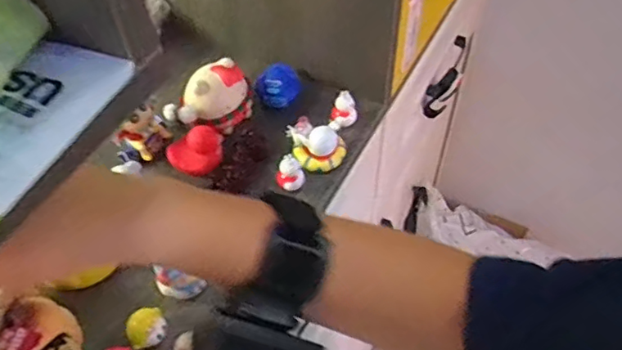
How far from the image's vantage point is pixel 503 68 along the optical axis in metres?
1.002

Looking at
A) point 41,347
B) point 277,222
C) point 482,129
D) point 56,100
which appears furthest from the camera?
point 482,129

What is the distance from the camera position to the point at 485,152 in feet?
3.993

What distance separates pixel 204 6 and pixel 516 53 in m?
0.572

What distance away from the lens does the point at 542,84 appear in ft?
3.132

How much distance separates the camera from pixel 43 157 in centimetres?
18.6

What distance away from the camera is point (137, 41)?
0.687 feet

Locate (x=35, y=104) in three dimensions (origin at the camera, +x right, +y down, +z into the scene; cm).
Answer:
(-9.5, -2.4, 19.7)

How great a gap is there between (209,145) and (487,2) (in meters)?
0.629

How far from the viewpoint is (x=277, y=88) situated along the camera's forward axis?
22.28 inches

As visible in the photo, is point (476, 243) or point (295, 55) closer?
point (295, 55)

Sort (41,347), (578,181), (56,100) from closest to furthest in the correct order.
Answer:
(56,100)
(41,347)
(578,181)

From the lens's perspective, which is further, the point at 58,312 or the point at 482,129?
the point at 482,129

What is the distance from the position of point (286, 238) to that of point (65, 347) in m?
0.191

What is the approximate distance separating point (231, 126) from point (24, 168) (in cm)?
38.0

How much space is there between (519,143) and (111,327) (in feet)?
2.846

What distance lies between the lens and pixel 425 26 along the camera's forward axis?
2.592ft

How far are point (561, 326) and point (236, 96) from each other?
0.355 meters

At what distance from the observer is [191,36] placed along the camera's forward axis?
656 mm

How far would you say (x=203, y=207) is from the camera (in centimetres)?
27.9

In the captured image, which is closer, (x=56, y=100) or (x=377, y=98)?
(x=56, y=100)

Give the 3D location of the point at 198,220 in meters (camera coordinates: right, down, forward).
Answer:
(-0.055, 0.022, 0.277)

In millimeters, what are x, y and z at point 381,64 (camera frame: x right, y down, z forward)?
(69, -108, 554)
